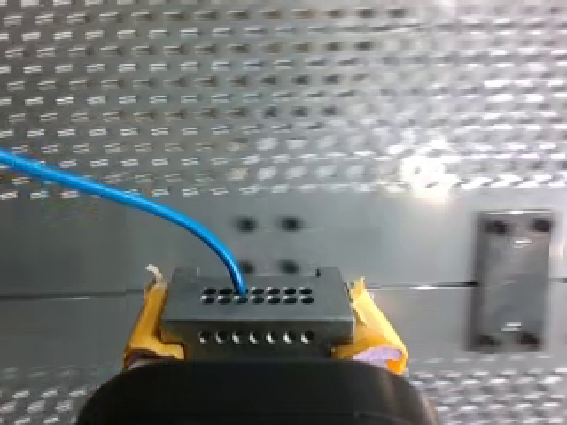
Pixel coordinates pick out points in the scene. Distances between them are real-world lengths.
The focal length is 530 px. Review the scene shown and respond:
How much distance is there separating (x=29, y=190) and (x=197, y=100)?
0.126m

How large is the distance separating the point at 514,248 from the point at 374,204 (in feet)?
0.329

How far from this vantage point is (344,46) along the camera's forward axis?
0.350 metres

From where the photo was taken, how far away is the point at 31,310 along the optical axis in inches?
13.97

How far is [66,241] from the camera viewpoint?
35.1cm

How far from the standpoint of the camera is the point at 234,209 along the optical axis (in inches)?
14.10

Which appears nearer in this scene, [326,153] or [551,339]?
[326,153]

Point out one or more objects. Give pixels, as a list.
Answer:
- blue cable (48, 174)
- grey connector (259, 301)

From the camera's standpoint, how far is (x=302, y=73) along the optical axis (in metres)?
0.350

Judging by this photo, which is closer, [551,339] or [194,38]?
[194,38]

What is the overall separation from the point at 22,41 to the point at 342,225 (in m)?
0.239

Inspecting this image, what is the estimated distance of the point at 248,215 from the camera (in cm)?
35.9

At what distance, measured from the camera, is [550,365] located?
393 millimetres

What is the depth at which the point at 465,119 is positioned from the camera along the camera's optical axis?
1.191ft

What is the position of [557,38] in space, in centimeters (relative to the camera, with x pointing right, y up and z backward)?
(17.6, 11.2, -36.1)

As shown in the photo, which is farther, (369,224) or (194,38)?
(369,224)

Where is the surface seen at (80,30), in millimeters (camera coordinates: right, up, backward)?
(-128, 115, -334)
